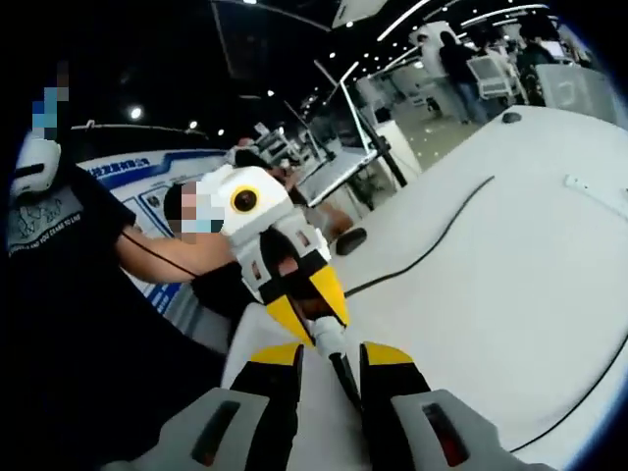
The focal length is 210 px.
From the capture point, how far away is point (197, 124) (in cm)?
258.7

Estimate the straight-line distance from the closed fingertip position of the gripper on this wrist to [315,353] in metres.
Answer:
0.27

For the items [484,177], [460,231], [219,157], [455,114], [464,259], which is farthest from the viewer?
[219,157]

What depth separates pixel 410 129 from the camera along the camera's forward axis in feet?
11.73

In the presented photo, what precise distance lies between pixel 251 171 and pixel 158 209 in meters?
1.94

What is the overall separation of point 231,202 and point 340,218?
1217 mm

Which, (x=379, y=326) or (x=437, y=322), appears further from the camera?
(x=379, y=326)

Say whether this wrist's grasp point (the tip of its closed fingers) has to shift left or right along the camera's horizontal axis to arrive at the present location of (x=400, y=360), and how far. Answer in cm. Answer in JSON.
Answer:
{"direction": "right", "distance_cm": 3.0}

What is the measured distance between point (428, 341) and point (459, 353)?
54mm

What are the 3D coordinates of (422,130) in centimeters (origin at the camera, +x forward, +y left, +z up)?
(316.9, -185.0, 213.0)

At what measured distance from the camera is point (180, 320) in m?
1.09

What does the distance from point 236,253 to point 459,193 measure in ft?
1.63

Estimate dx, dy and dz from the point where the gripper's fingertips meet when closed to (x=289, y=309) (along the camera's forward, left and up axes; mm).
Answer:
(26, 30, 12)

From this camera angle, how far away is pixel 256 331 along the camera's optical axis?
0.33 meters

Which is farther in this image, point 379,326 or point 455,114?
point 455,114

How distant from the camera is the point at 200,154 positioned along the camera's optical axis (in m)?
2.71

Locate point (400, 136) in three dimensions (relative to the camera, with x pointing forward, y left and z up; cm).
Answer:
(174.5, -75.3, 105.4)

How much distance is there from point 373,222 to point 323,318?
0.49 metres

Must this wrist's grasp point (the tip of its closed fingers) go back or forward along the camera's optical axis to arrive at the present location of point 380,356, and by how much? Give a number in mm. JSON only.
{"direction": "back", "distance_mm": 43}

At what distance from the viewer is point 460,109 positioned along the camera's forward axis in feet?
7.30

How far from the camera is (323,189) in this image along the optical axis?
2.048 ft

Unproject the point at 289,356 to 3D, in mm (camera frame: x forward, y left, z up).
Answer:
(88, 16, -54)

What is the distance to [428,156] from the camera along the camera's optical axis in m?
2.41

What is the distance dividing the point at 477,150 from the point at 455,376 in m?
0.65

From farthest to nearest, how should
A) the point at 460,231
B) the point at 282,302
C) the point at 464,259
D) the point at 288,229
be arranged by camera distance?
the point at 460,231
the point at 464,259
the point at 288,229
the point at 282,302

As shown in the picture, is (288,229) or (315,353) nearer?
(288,229)

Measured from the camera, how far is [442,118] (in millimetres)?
3042
